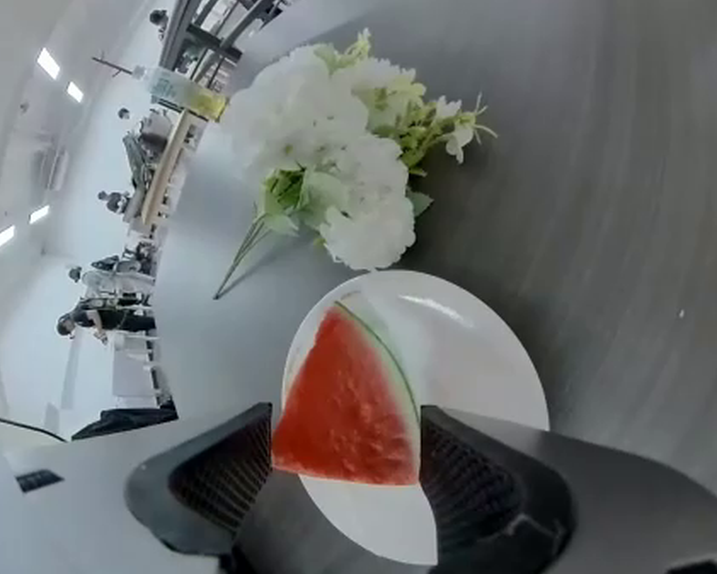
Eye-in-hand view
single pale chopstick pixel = Not visible.
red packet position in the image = Not in the image.
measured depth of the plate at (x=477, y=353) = 0.100 m.
